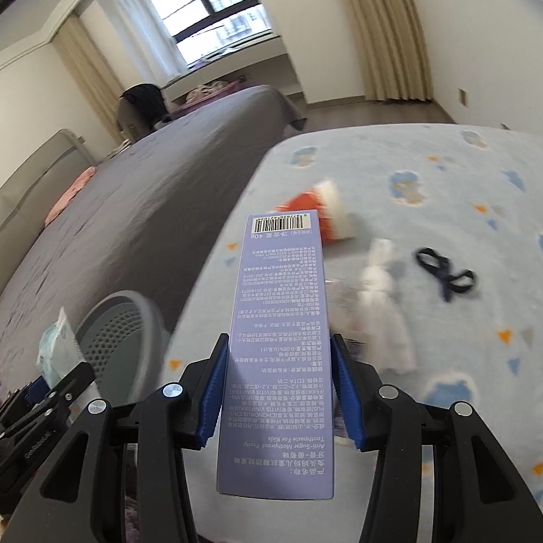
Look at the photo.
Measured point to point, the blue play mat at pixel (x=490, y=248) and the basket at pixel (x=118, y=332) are 59.2 cm apart.
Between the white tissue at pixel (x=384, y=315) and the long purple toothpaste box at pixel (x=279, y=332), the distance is 13.3 cm.
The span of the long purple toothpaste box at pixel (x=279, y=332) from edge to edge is 4.2 cm.
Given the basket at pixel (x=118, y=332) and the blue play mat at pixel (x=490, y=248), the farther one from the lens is the basket.
